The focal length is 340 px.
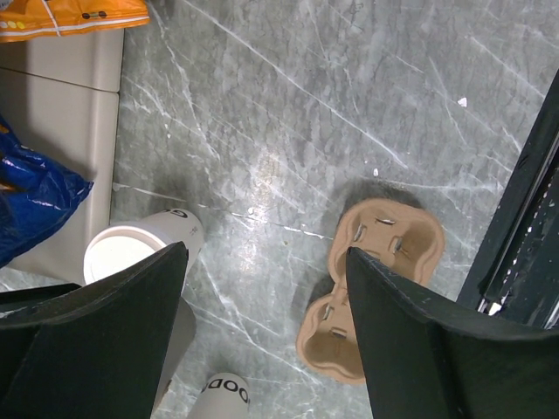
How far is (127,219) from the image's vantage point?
1.335 feet

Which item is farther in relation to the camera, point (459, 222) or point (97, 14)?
point (459, 222)

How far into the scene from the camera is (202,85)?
1.167 feet

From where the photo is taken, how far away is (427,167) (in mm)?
355

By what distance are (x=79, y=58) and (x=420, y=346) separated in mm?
393

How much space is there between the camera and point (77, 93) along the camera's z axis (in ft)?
1.14

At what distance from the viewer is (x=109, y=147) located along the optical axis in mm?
370

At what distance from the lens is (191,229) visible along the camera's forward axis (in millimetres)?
360

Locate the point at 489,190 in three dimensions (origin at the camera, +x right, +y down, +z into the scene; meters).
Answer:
(0.221, -0.022, 0.355)

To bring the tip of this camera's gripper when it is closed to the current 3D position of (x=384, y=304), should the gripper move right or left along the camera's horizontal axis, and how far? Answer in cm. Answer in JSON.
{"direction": "right", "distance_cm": 3.5}

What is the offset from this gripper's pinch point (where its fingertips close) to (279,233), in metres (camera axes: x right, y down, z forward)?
(0.008, 0.007, 0.242)

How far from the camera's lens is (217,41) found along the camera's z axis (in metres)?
0.34

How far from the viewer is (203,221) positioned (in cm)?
39.8

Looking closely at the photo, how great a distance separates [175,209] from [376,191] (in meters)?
0.22

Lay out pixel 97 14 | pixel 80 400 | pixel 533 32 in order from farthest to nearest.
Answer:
1. pixel 533 32
2. pixel 97 14
3. pixel 80 400

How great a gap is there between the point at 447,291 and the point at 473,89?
0.22 metres

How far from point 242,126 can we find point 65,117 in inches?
7.31

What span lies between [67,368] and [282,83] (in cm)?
32.7

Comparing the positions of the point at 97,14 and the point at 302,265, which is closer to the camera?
the point at 97,14

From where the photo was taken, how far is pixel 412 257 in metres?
0.35

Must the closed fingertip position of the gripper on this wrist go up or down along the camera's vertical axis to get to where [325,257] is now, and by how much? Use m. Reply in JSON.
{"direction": "down", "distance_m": 0.036}

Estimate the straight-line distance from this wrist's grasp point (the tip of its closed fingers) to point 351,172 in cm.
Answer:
23.8

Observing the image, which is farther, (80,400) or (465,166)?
(465,166)

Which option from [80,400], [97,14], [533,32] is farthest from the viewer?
[533,32]

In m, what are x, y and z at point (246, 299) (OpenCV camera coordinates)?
(-0.039, 0.108, 0.420)

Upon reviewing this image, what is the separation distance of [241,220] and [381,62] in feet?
0.72

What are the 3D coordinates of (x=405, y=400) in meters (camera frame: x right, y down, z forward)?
(0.031, 0.045, 0.081)
